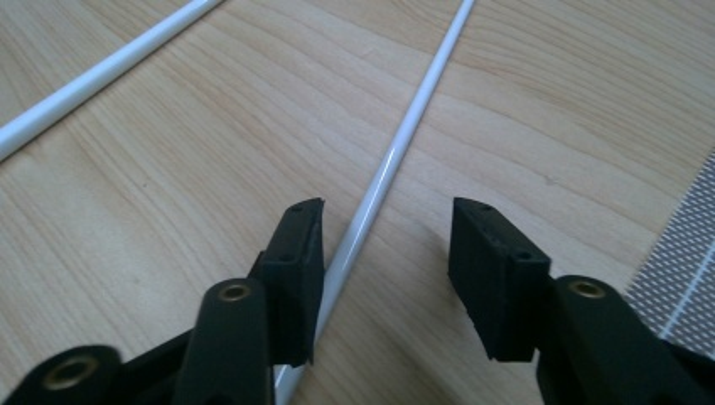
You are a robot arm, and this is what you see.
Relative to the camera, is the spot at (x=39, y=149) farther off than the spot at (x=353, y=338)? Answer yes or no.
Yes

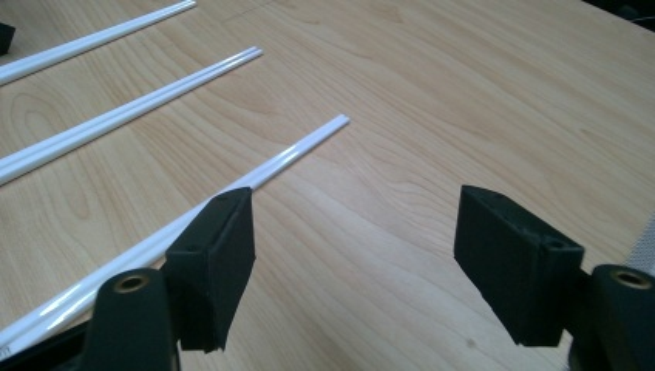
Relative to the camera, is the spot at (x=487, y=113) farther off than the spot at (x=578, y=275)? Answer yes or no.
Yes

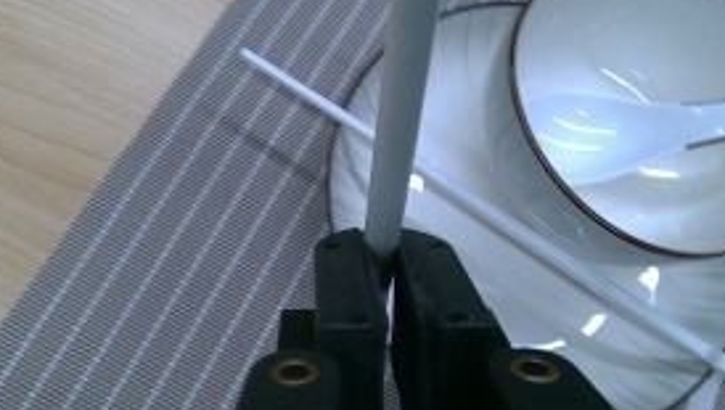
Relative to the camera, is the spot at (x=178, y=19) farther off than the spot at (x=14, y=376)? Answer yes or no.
Yes

